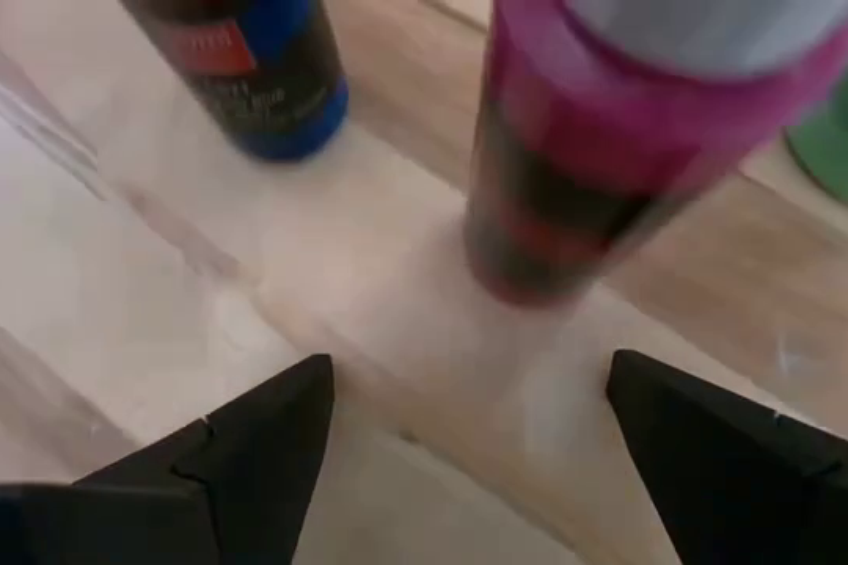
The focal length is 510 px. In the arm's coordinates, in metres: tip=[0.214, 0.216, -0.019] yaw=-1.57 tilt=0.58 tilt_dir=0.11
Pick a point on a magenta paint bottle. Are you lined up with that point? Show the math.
Magenta paint bottle: pixel (641, 87)
Going straight down, the gripper lands at: (484, 370)
Error right in the image ≈ 0.012 m
Error up in the image ≈ 0.021 m
Image right, in the arm's axes = (cos(yaw), sin(yaw)) = (cos(-1.57), sin(-1.57)) = (0.001, -1.000)
Image up, in the arm's axes = (-sin(yaw), cos(yaw)) = (1.000, 0.001)
Move = error right × image right + error up × image up = 0.012 × (0.001, -1.000) + 0.021 × (1.000, 0.001) = (0.021, -0.012) m
New position = tip + move = (0.214, 0.216) + (0.021, -0.012) = (0.235, 0.204) m
Length of the move = √(0.021² + (-0.012)²) = 0.024 m
Lined up (within 0.02 m)? 0.024 ≥ 0.02, so no
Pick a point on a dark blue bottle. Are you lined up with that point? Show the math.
Dark blue bottle: pixel (247, 47)
Going straight down, the gripper lands at: (484, 370)
Error right in the image ≈ -0.040 m
Error up in the image ≈ 0.052 m
Image right, in the arm's axes = (cos(yaw), sin(yaw)) = (cos(-1.57), sin(-1.57)) = (0.001, -1.000)
Image up, in the arm's axes = (-sin(yaw), cos(yaw)) = (1.000, 0.001)
Move = error right × image right + error up × image up = -0.040 × (0.001, -1.000) + 0.052 × (1.000, 0.001) = (0.052, 0.040) m
New position = tip + move = (0.214, 0.216) + (0.052, 0.040) = (0.266, 0.256) m
Length of the move = √(0.052² + 0.040²) = 0.066 m
Lined up (within 0.02 m)? 0.066 ≥ 0.02, so no
